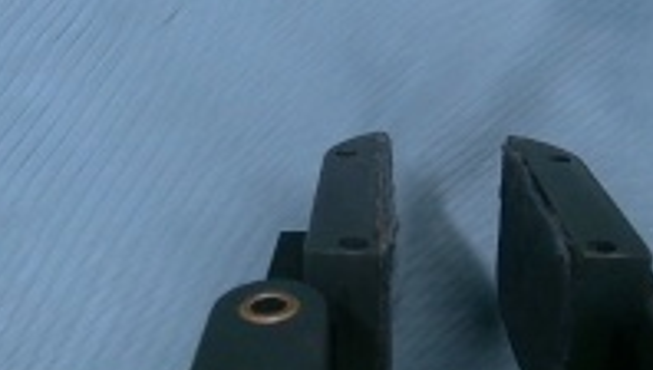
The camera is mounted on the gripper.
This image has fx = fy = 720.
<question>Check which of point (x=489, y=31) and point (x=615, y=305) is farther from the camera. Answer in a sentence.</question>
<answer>Seen from the camera, of point (x=489, y=31) and point (x=615, y=305) the further one is point (x=489, y=31).</answer>
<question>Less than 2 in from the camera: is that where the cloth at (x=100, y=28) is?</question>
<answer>No.</answer>
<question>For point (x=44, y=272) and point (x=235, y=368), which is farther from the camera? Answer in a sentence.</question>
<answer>Out of point (x=44, y=272) and point (x=235, y=368), the one further from the camera is point (x=44, y=272).</answer>
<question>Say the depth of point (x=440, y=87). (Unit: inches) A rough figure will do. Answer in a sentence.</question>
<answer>The picture puts point (x=440, y=87) at a depth of 5 in.</answer>
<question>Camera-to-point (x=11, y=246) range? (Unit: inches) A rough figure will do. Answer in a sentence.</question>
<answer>From where the picture was taken, point (x=11, y=246) is about 5 in away.</answer>
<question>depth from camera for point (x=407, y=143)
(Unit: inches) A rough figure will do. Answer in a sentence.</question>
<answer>Point (x=407, y=143) sits 5 in from the camera.</answer>
